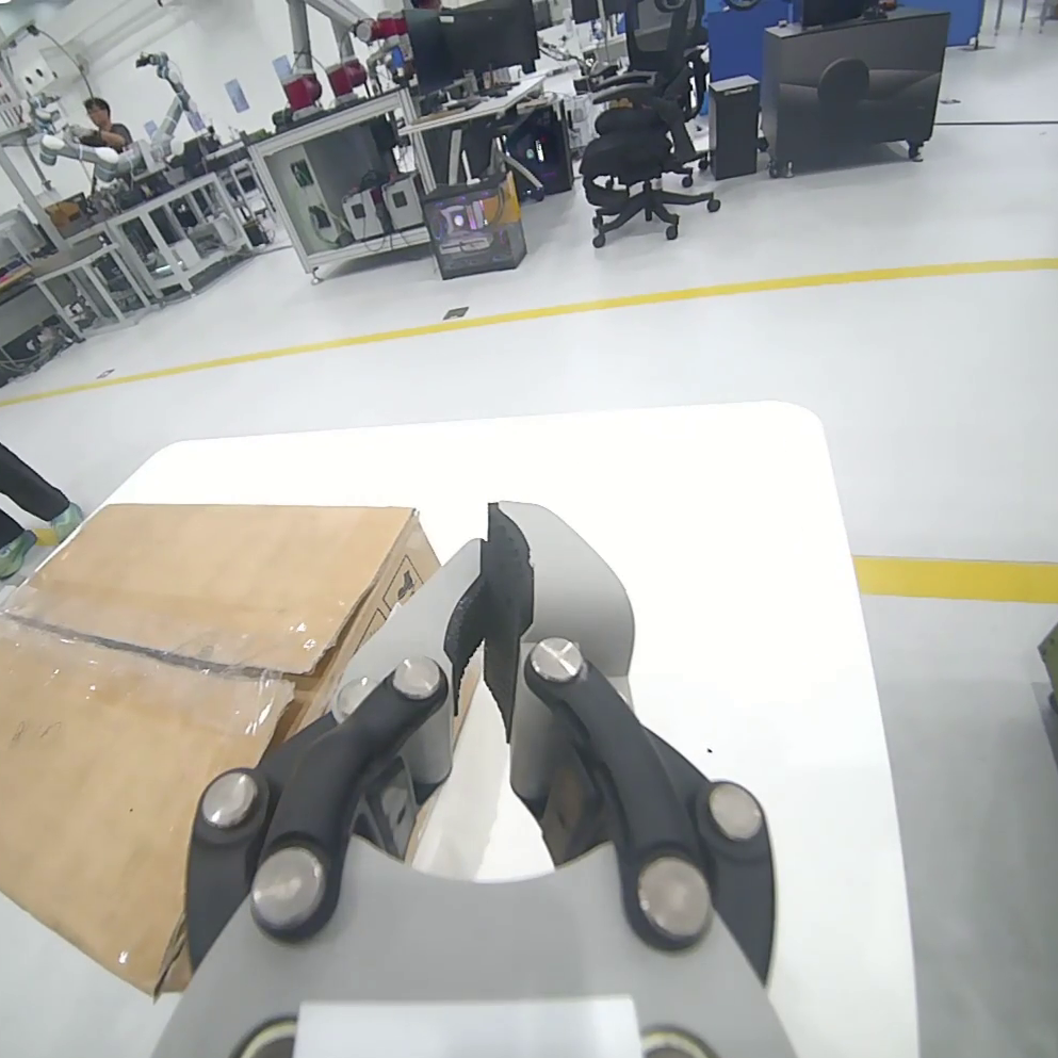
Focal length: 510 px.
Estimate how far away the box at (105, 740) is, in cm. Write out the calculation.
Actual span: about 23.7 cm
Edge pixels: (11, 897), (248, 506)
Apparent span = sqrt((248 - 11)^2 + (897 - 506)^2) = 457 px
Depth = focal length * actual span / apparent span = 510 * 23.7 / 457 = 26.4 cm
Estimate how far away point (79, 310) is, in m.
4.74
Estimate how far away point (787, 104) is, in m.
2.52
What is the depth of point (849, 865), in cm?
26.1
